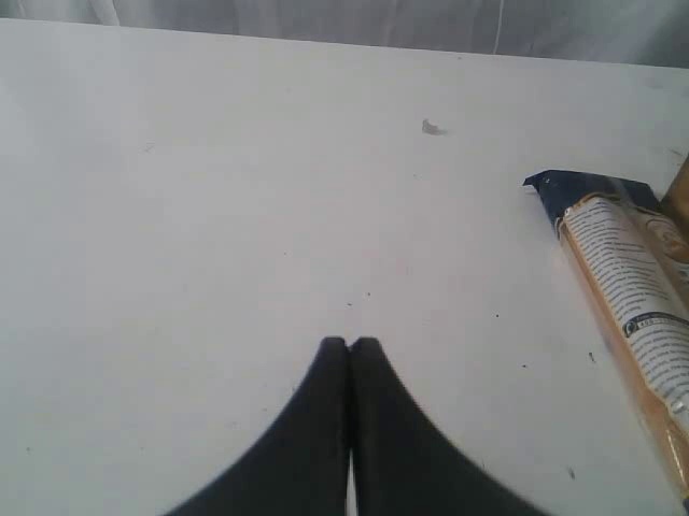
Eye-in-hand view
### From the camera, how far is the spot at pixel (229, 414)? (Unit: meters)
Approximately 0.24 meters.

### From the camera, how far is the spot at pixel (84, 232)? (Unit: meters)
Approximately 0.34 meters.

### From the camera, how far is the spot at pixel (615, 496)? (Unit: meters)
Approximately 0.22 meters.

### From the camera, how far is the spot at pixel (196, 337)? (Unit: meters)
Approximately 0.28 meters.

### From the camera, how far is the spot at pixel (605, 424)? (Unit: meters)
Approximately 0.25 meters.

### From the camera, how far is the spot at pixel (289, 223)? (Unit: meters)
Approximately 0.36 meters.

